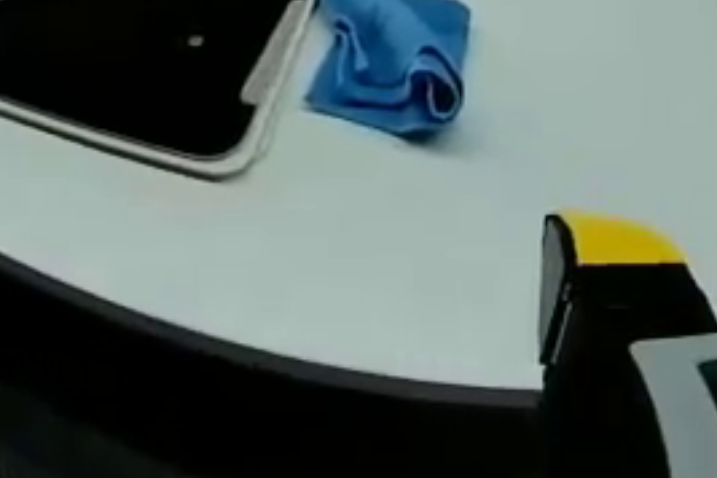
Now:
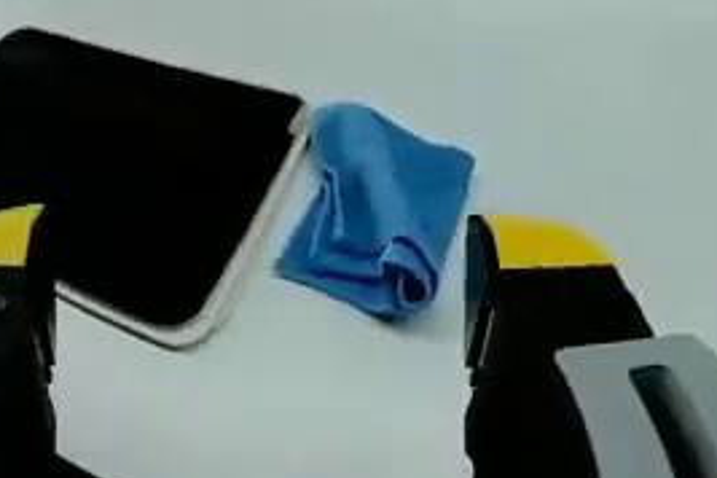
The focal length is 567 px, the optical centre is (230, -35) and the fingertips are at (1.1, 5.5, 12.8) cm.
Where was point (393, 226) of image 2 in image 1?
[416, 45]
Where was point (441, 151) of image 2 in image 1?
[442, 2]
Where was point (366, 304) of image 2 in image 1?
[395, 127]
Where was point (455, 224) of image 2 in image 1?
[462, 60]
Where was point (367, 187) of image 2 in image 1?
[381, 28]
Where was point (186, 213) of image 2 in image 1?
[211, 63]
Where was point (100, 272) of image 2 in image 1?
[135, 118]
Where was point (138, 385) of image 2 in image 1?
[183, 218]
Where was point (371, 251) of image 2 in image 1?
[395, 80]
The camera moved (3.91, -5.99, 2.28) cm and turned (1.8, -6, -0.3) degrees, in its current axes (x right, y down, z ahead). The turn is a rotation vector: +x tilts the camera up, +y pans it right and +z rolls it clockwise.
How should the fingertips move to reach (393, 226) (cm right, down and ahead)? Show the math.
Match in image 1: (416, 45)
Lens distortion: too large to triangulate
Estimated depth ≈ 19.6 cm
Right of the camera ≈ 6.3 cm
Down from the camera ≈ 10.1 cm
Offset = (right, down, depth) - fingertips = (6.3, 10.1, 19.6) - (1.1, 5.5, 12.8) = (5.2, 4.6, 6.8) cm
Between the fingers? no
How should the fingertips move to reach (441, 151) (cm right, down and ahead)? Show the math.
Match in image 1: (442, 2)
Lens distortion: too large to triangulate
Estimated depth ≈ 24.2 cm
Right of the camera ≈ 9.9 cm
Down from the camera ≈ 8.7 cm
Offset = (right, down, depth) - fingertips = (9.9, 8.7, 24.2) - (1.1, 5.5, 12.8) = (8.8, 3.2, 11.4) cm
Between the fingers? no
